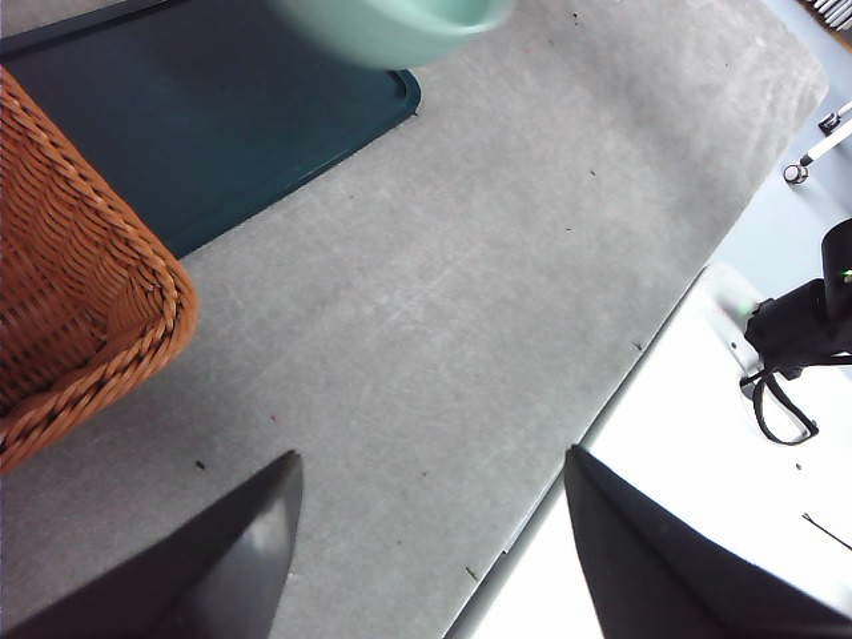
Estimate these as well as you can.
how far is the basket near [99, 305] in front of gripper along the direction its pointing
about 17.9 cm
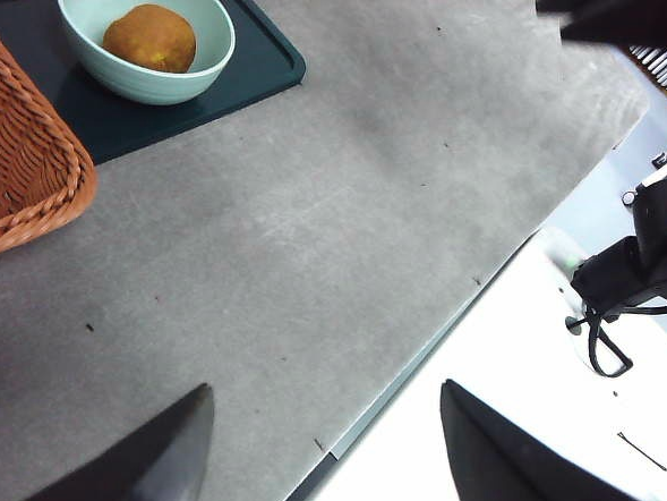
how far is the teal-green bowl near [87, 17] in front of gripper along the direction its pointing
about 31.8 cm
